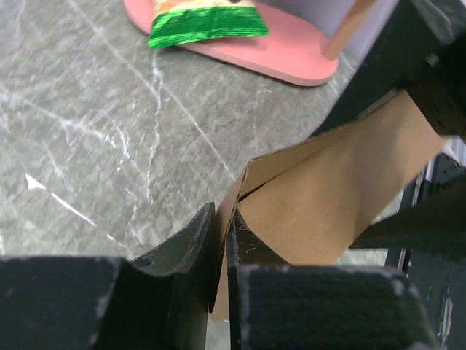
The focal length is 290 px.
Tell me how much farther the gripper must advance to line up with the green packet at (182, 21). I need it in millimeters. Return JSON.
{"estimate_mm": 346}

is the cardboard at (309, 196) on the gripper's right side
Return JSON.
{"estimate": true}

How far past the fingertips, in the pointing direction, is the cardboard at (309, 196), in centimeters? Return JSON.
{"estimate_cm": 2.1}

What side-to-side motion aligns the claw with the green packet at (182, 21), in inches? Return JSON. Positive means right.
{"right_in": -2.7}

